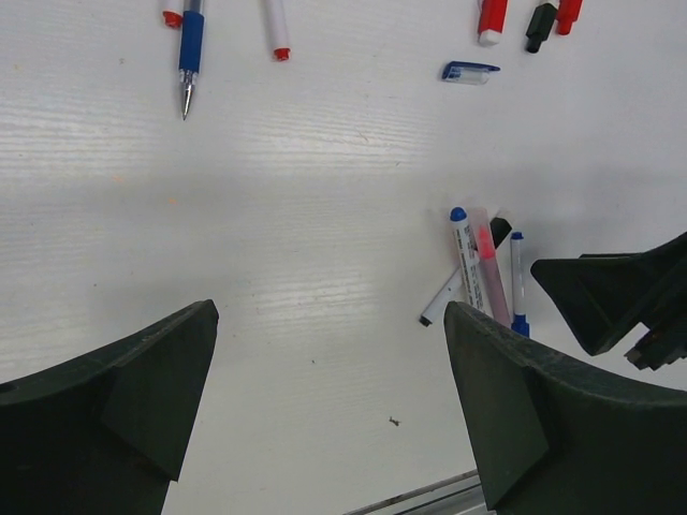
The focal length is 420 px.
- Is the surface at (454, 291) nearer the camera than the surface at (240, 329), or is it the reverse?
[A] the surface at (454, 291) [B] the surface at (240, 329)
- [B]
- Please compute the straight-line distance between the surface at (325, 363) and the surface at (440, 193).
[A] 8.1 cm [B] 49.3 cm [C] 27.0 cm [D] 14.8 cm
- [D]
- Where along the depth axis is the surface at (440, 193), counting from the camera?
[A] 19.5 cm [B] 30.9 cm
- [B]
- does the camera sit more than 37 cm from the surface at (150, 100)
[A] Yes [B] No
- [B]
